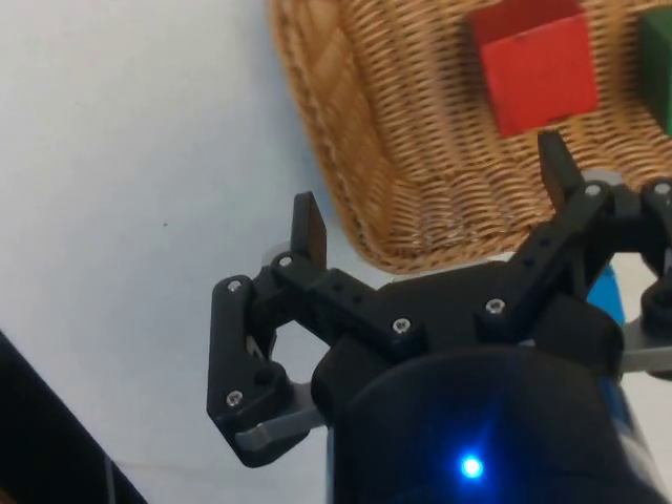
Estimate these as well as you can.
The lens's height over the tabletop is 363 mm.
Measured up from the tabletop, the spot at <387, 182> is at 25 mm.
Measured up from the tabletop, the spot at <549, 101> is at 66 mm.
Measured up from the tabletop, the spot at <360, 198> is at 55 mm.
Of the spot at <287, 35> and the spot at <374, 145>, the spot at <287, 35> is higher.
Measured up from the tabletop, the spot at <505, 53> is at 65 mm.
